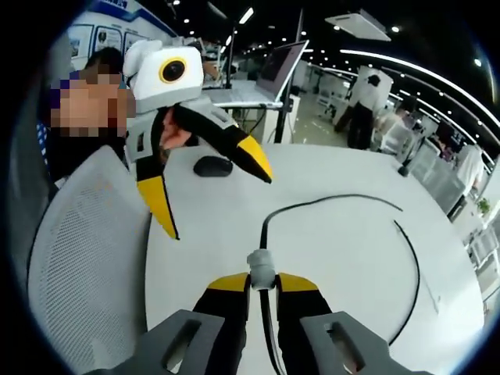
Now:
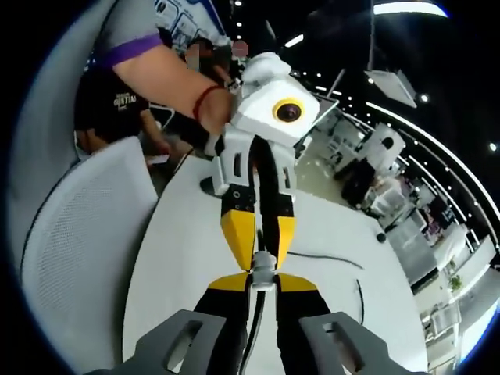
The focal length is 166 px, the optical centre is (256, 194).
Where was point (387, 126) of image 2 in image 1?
[368, 68]
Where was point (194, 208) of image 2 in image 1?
[194, 195]
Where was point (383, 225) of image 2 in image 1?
[400, 161]
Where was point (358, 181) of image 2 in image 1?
[360, 127]
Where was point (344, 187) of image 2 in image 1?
[348, 138]
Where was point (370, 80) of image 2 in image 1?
[336, 28]
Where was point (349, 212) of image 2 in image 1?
[361, 153]
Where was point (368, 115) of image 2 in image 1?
[346, 62]
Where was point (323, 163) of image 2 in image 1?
[320, 121]
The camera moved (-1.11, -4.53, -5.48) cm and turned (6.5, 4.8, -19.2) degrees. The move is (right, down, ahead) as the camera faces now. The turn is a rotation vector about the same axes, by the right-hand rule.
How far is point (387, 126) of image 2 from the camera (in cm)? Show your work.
Match in image 1: (368, 68)
Lens distortion: too large to triangulate
Depth ≈ 347.2 cm
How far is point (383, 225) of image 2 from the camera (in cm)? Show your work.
Match in image 1: (400, 161)
Lens distortion: too large to triangulate
Depth ≈ 225.8 cm
